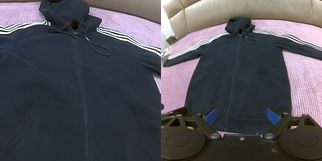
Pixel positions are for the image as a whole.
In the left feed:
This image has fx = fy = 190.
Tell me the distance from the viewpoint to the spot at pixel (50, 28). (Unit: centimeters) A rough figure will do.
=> Approximately 67 cm.
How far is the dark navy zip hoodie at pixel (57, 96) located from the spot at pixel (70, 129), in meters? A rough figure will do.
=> Approximately 0.09 m.
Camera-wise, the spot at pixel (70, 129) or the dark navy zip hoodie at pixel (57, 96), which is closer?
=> The spot at pixel (70, 129).
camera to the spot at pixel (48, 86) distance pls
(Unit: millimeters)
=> Approximately 463 mm.
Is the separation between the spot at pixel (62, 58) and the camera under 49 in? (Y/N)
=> Y.
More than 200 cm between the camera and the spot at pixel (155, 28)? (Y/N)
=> N.
